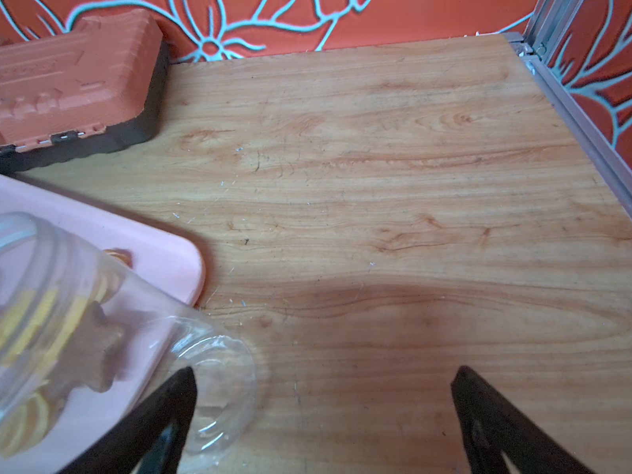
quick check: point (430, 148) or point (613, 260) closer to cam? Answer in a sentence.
Point (613, 260) is closer.
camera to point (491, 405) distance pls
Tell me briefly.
Looks like 7.5 centimetres.
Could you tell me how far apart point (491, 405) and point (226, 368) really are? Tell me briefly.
About 14.2 centimetres, straight-line.
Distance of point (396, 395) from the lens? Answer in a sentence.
It's 14.6 centimetres away.
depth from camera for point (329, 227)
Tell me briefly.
20.7 centimetres.
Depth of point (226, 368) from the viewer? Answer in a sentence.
Point (226, 368) sits about 16.5 centimetres away.
